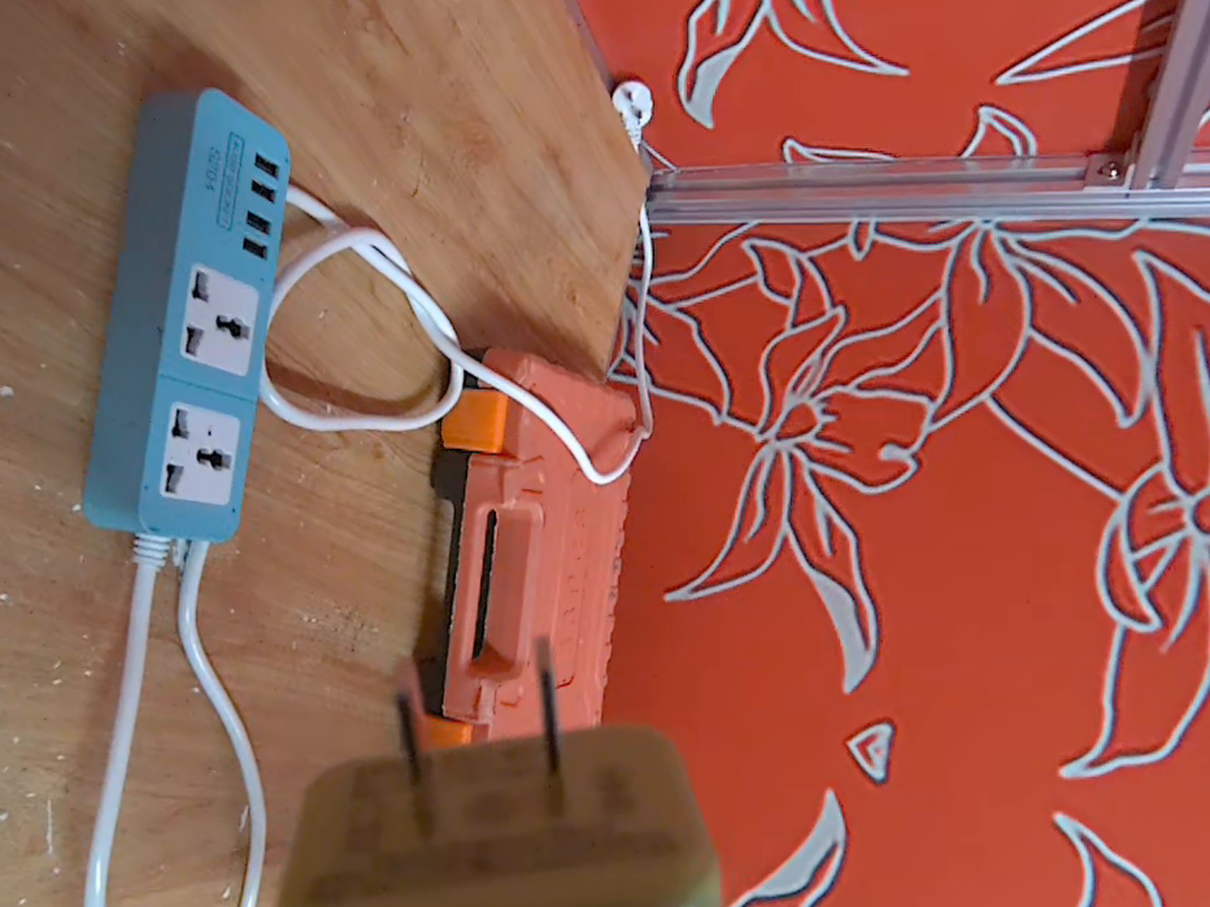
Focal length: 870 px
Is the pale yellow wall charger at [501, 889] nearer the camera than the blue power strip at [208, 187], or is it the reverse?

the pale yellow wall charger

